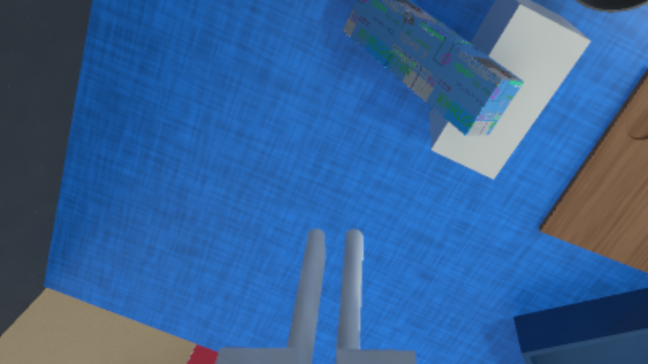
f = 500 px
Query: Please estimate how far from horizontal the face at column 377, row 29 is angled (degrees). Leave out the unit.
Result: 43
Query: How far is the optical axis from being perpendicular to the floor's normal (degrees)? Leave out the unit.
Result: 57
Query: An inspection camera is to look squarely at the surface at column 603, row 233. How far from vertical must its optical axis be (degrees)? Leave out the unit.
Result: 0
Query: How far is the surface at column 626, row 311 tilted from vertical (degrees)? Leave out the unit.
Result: 0
